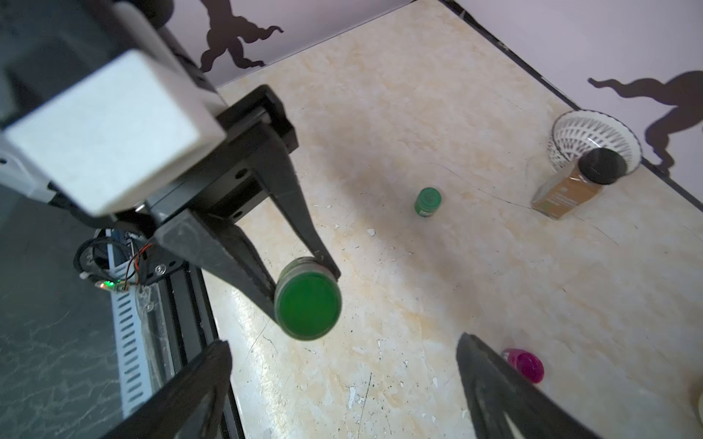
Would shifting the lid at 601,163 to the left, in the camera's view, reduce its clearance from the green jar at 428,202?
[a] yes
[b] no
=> a
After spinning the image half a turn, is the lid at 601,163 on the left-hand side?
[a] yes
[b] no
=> a
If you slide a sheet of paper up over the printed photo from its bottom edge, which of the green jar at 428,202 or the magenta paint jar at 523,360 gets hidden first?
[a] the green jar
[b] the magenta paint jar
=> b
